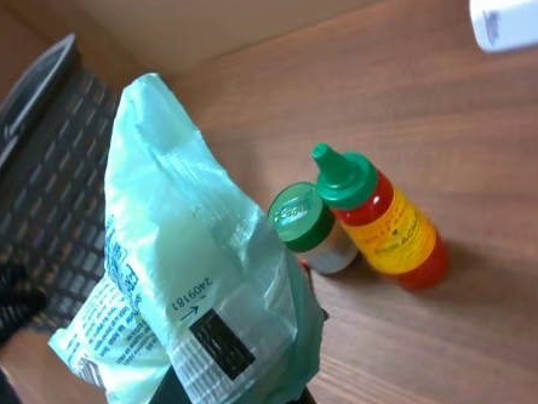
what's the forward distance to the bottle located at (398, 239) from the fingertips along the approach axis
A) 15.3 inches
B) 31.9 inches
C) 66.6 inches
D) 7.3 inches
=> D)
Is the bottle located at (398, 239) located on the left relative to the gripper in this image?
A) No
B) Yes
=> A)
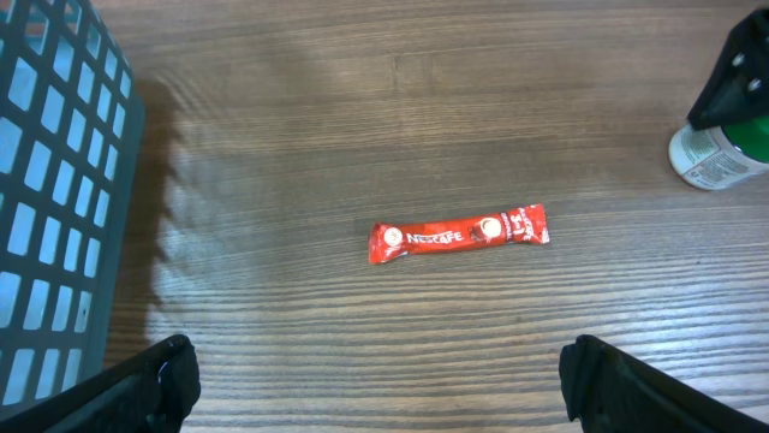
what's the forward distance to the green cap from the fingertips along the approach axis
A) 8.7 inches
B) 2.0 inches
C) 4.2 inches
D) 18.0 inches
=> A)
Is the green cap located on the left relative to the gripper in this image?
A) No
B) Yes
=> A)
